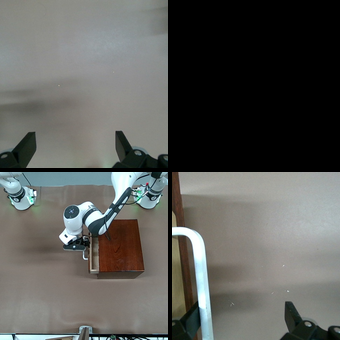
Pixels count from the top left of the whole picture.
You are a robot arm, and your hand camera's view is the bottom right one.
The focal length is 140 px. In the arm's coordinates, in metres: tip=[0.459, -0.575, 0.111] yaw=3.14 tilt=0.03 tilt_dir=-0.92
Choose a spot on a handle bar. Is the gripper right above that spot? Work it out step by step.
Handle bar: at (202, 288)
Spot straight below the gripper: (250, 283)
Gap right in the picture ≈ -0.036 m
Gap up in the picture ≈ 0.037 m (measured in the arm's xy plane; from this camera angle, the point appears below the landing spot)
Picture right, in the arm's axes = (cos(yaw), sin(yaw)) = (cos(3.14), sin(3.14)) = (-1.000, 0.002)
Picture up, in the arm's axes = (-sin(yaw), cos(yaw)) = (-0.002, -1.000)
Move = gap right · picture right + gap up · picture up = -0.036 · (-1.000, 0.002) + 0.037 · (-0.002, -1.000) = (0.036, -0.037) m
Target = tip + move = (0.459, -0.575) + (0.036, -0.037) = (0.495, -0.612) m
Distance to move = √(0.036² + (-0.037)²) = 0.052 m
Lined up (within 0.02 m)? 0.052 ≥ 0.02, so no
